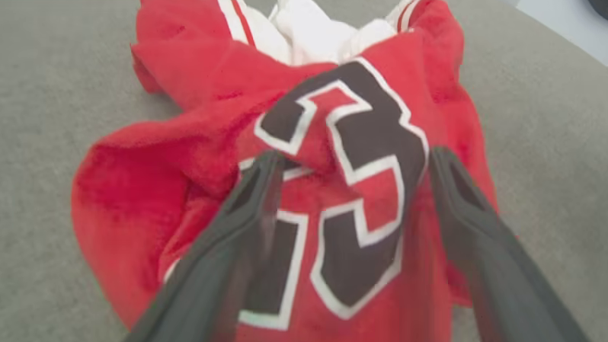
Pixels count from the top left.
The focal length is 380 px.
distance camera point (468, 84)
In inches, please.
Looks like 11.4 in.
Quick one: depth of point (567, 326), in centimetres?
Around 5.5 cm.
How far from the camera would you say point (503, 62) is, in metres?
About 0.333 m from the camera.
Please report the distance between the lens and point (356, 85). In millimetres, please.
Its depth is about 116 mm.
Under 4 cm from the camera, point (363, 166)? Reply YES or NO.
NO
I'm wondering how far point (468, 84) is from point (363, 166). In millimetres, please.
Close to 234 mm.
